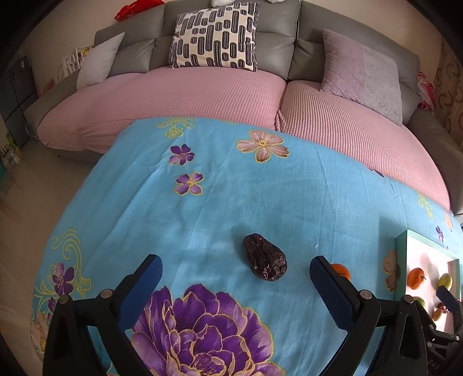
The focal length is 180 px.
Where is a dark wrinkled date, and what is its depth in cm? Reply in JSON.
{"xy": [267, 260], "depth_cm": 16.6}
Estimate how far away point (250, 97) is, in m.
0.425
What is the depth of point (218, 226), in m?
0.210
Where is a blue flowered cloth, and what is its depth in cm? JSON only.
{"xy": [179, 189], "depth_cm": 23.3}
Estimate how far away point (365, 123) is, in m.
0.392
